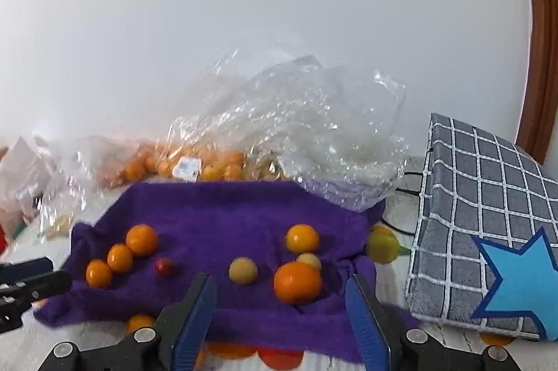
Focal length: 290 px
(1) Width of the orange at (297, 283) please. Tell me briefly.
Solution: Something like 42 mm.
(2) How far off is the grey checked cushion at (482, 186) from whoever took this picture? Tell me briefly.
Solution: Around 310 mm.
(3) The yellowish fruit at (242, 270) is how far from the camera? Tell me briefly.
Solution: Approximately 268 mm.
